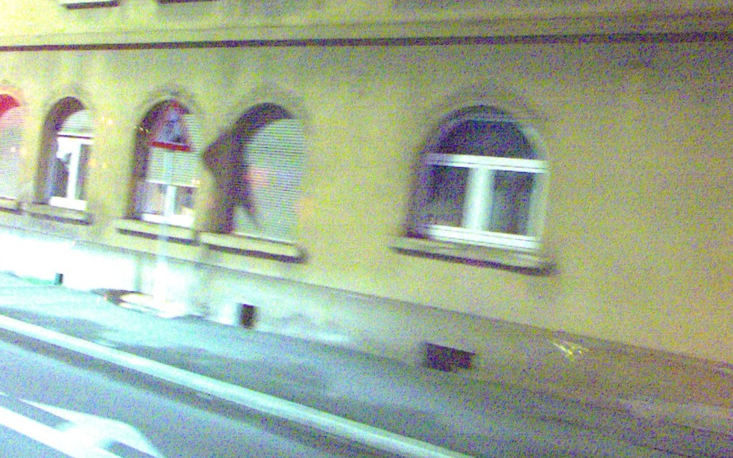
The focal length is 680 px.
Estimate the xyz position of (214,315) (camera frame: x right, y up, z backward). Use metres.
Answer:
(-2.12, -1.16, -9.43)

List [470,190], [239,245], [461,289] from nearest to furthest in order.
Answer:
1. [461,289]
2. [470,190]
3. [239,245]

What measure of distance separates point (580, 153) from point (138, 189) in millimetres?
6759

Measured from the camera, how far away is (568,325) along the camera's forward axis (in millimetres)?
7262

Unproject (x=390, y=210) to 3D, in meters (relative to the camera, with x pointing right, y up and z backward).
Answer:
(0.29, 0.22, -8.32)

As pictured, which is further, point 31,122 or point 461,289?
point 31,122

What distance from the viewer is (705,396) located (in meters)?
6.58

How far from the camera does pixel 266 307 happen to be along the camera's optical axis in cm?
903

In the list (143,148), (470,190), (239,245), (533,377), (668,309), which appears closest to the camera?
(668,309)

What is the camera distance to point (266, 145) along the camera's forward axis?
9.52 metres

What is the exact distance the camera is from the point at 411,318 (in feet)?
26.4

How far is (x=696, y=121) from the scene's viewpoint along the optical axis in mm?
6816

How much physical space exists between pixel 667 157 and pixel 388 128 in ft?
10.4

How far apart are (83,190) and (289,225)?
4467 mm

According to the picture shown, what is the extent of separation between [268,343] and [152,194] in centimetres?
406

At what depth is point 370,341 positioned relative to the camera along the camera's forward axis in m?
8.29

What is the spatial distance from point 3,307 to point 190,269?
242cm

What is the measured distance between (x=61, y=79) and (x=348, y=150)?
18.9 ft

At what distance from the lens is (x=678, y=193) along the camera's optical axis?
22.4 feet

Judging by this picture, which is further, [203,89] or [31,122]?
[31,122]

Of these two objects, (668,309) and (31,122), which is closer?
(668,309)

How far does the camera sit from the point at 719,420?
6.49 meters

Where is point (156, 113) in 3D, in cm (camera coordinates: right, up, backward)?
(-326, 171, -1052)
